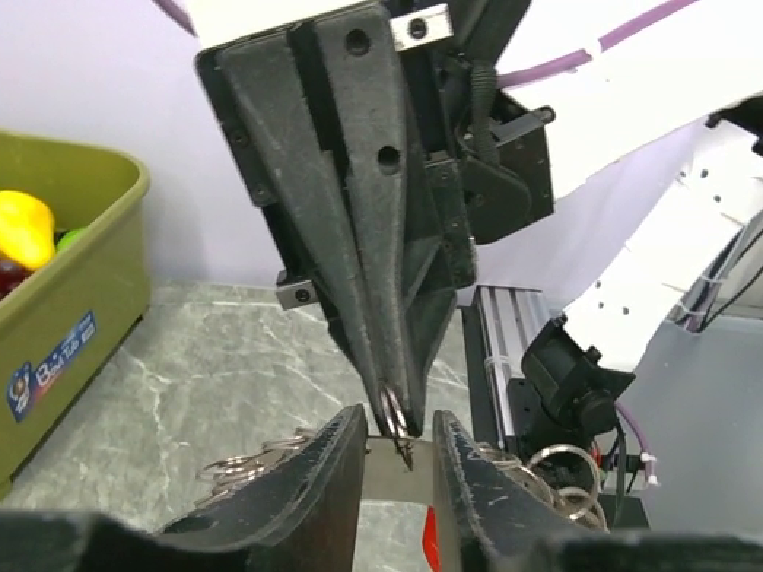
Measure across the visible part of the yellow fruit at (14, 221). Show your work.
Physical span ≈ 7.0 cm
Edge pixels: (1, 259), (24, 193)
Apparent span = √((24 - 1)² + (259 - 193)²) = 70 px
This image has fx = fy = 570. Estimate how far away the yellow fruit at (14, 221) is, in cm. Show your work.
Distance from the camera = focal length · physical span / apparent span = 570 · 7.0 / 70 = 57.0 cm
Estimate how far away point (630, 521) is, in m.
0.529
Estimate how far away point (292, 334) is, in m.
0.670
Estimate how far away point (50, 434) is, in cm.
51.8
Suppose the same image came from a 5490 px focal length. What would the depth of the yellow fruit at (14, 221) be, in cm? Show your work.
Distance from the camera = focal length · physical span / apparent span = 5490 · 7.0 / 70 = 549.0 cm
